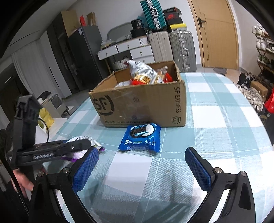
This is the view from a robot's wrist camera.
What's the depth of the spot at (110,72) in this frame? Around 1878 mm.
what is distance between the table near (214,109) and the blue cookie packet near (141,137) The distance is about 188 mm.
The table near (214,109) is it farther from camera than the spot at (78,41)? True or false? False.
How far from the camera would you say the spot at (112,80) is? Its depth is about 304 mm.
So how far away from us is the blue cookie packet near (141,137) in this picture? 181 mm from the camera.
Is the spot at (148,58) in front of the spot at (90,156), as seen from the camera? True or false? False.
